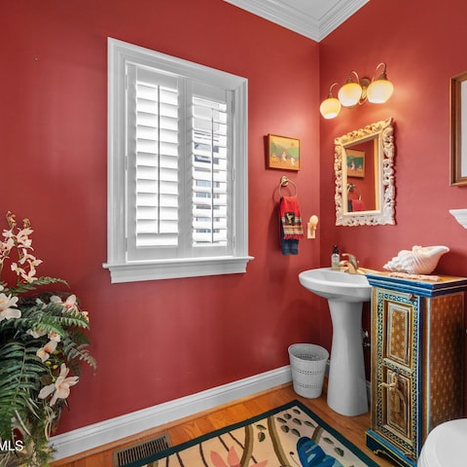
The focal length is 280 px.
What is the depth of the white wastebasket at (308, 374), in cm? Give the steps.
Endpoints: (308, 343), (308, 398)
Real span ~ 39.5 cm
Span in pixels = 398 - 343 = 55 px
Distance = focal length * real span / span in pixels = 280 * 39.5 / 55 = 201.1 cm
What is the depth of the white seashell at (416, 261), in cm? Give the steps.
Endpoints: (383, 267), (449, 249)
Real span ~ 36.4 cm
Span in pixels = sqrt((449 - 383)**2 + (267 - 249)**2) = 68 px
Distance = focal length * real span / span in pixels = 280 * 36.4 / 68 = 149.9 cm
